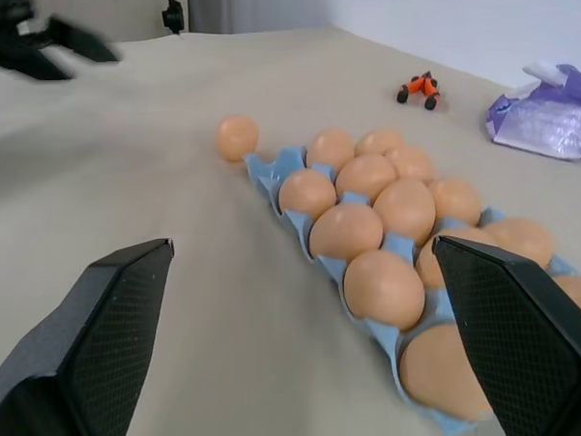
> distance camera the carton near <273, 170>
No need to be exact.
Around 32 centimetres.
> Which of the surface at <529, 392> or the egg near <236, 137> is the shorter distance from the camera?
The surface at <529, 392>.
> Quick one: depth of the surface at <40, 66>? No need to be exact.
Around 30 centimetres.
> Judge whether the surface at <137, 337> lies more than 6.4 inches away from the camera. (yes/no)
No.
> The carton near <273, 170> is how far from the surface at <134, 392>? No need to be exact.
Around 26 centimetres.
